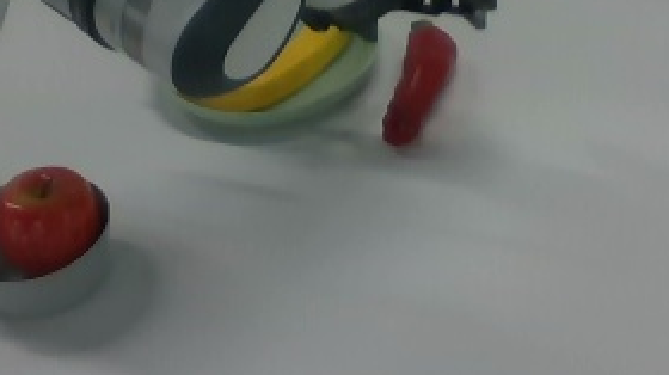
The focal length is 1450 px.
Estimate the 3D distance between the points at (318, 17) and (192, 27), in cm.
25.8
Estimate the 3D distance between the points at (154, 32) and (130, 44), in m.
0.03
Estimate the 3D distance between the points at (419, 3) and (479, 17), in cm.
6.7
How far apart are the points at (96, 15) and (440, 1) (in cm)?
28.3
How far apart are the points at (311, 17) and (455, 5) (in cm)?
11.1
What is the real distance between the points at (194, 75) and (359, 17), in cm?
18.5
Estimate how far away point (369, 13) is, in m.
1.02
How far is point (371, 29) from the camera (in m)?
1.16
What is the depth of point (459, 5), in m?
1.08
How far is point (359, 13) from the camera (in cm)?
102.0
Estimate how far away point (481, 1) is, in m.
1.05
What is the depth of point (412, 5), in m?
1.06
